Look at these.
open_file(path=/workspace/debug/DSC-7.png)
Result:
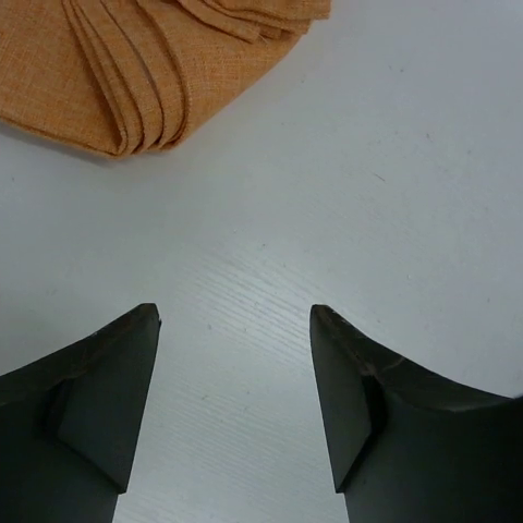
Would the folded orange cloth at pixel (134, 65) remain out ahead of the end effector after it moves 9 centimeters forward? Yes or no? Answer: Yes.
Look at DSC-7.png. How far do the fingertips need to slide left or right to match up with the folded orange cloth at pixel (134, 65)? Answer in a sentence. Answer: With respect to the gripper tips, the lateral displacement of the folded orange cloth at pixel (134, 65) is 6.7 centimeters left.
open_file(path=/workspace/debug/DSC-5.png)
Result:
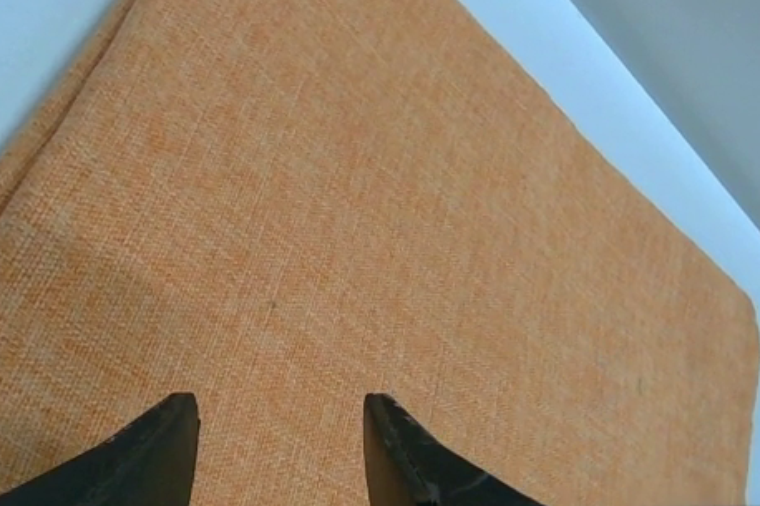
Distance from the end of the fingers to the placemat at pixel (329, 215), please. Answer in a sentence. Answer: The distance from the fingertips to the placemat at pixel (329, 215) is 13.4 centimeters.
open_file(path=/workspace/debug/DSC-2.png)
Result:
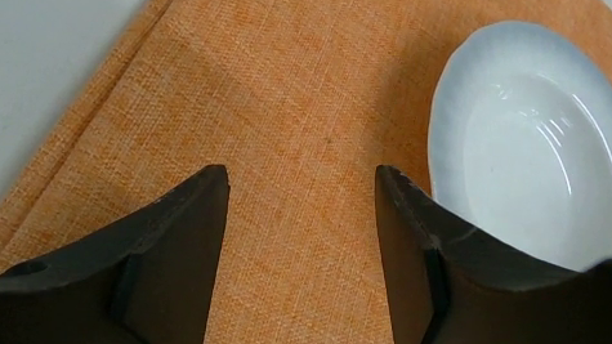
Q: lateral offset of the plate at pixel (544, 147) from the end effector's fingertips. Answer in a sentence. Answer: I need to move sideways to line up with the plate at pixel (544, 147), and the move is 13.7 centimeters right.
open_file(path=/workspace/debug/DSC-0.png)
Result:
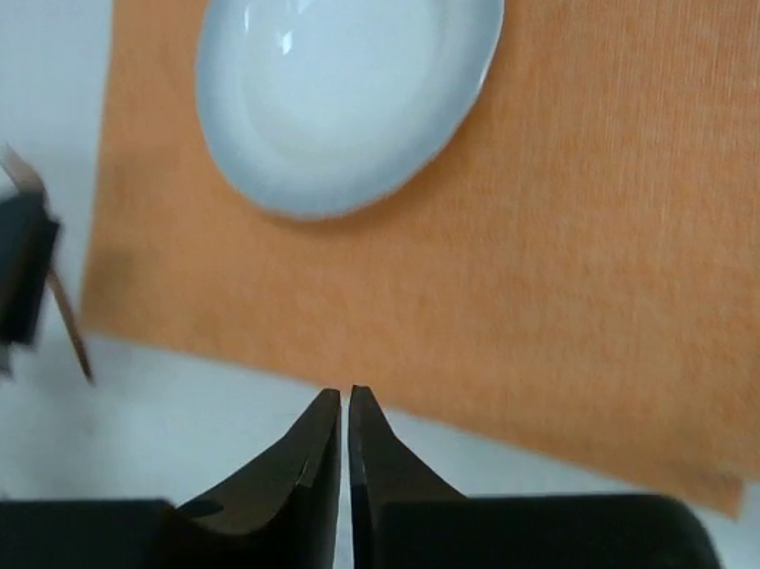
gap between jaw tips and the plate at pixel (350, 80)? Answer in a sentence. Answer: Right now, the plate at pixel (350, 80) is 21.2 centimeters from the gripper tips.
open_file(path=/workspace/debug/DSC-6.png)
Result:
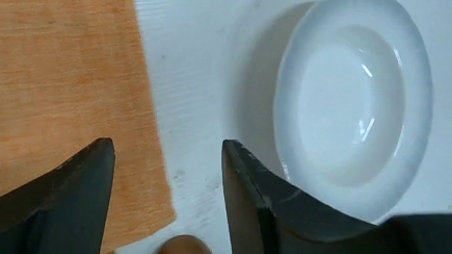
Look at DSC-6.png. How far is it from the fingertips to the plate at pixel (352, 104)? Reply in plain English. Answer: Straight-line range from the fingertips to the plate at pixel (352, 104): 24.2 centimeters.
